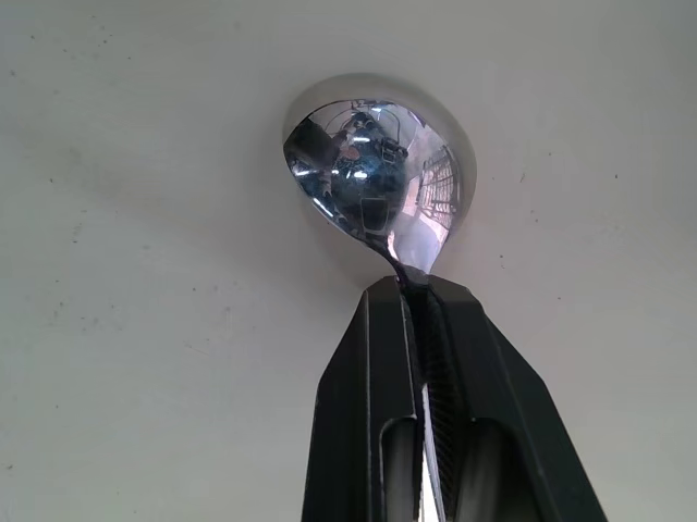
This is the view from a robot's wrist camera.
Question: What's the distance from my viewpoint to the shiny spoon bowl at <378, 154>? Use a full sentence.
Answer: In camera coordinates, the shiny spoon bowl at <378, 154> has a depth of 9.2cm.

Question: Let's figure out how wide the shiny spoon bowl at <378, 154> is. Use a full sentence.
Answer: The width across the shiny spoon bowl at <378, 154> works out to 4.8cm.

